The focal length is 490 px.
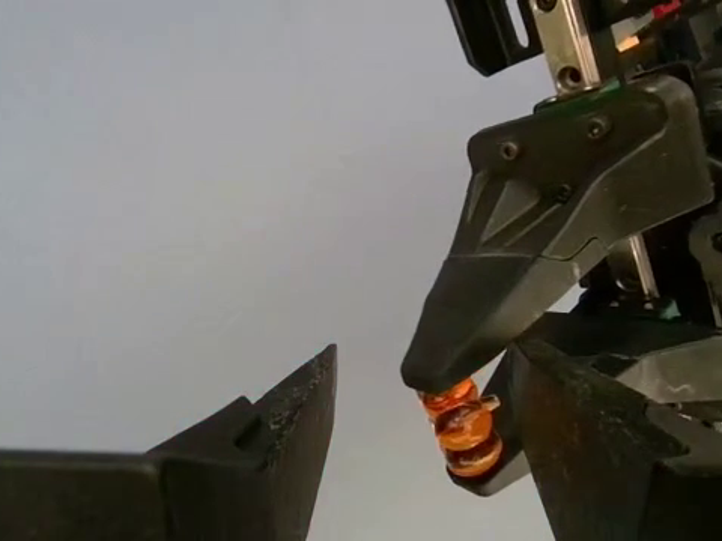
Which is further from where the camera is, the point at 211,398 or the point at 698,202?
the point at 211,398

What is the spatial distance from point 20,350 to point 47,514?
239 millimetres

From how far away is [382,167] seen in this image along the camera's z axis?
35.6 centimetres

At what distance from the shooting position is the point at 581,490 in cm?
7.5

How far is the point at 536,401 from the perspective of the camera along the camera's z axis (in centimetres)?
8.9

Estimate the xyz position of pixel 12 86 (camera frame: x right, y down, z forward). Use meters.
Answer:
(-0.173, -0.092, 0.243)

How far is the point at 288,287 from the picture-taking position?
0.30 meters

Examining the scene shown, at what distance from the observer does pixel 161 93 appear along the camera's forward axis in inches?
11.04

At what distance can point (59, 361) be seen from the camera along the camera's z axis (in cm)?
23.7

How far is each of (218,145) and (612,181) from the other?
0.785 ft

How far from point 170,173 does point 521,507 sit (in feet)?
1.16

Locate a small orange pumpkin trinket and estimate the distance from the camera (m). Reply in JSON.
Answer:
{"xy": [462, 433], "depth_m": 0.101}

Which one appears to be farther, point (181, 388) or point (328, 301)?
point (328, 301)

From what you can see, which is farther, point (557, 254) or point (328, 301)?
point (328, 301)

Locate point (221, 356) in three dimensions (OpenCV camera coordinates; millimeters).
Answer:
(-79, 49, 277)

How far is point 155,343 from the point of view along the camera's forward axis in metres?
0.26

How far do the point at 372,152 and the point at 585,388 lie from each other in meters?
0.30

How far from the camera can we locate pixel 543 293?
0.11m
